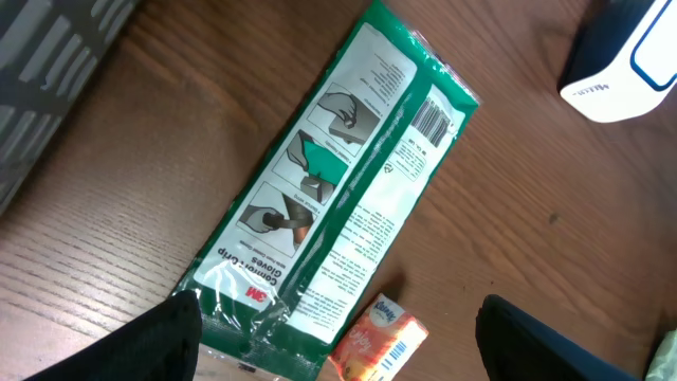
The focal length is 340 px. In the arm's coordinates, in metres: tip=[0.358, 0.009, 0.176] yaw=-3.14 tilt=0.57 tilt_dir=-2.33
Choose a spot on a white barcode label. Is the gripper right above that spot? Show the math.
White barcode label: pixel (431, 122)
Where the gripper would land: (245, 223)
Gap right in the picture ≈ 0.160 m
Gap up in the picture ≈ 0.085 m
Picture right, in the arm's axes = (cos(yaw), sin(yaw)) = (cos(-3.14), sin(-3.14)) = (-1.000, -0.002)
Picture up, in the arm's axes = (-sin(yaw), cos(yaw)) = (0.002, -1.000)
Move = gap right × picture right + gap up × picture up = 0.160 × (-1.000, -0.002) + 0.085 × (0.002, -1.000) = (-0.160, -0.085) m
Goal = tip + move = (0.358, 0.009) + (-0.160, -0.085) = (0.198, -0.076) m
Distance to move = √((-0.160)² + (-0.085)²) = 0.181 m
Lined up (within 0.02 m)? 0.181 ≥ 0.02, so no
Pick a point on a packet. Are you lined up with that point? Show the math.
Packet: pixel (286, 264)
Where the gripper would land: (245, 223)
Gap right in the picture ≈ 0.030 m
Gap up in the picture ≈ -0.033 m
Picture right, in the arm's axes = (cos(yaw), sin(yaw)) = (cos(-3.14), sin(-3.14)) = (-1.000, -0.002)
Picture up, in the arm's axes = (-sin(yaw), cos(yaw)) = (0.002, -1.000)
Move = gap right × picture right + gap up × picture up = 0.030 × (-1.000, -0.002) + (-0.033) × (0.002, -1.000) = (-0.030, 0.033) m
Goal = tip + move = (0.358, 0.009) + (-0.030, 0.033) = (0.328, 0.042) m
Distance to move = √((-0.030)² + 0.033²) = 0.045 m
Lined up (within 0.02 m)? 0.045 ≥ 0.02, so no
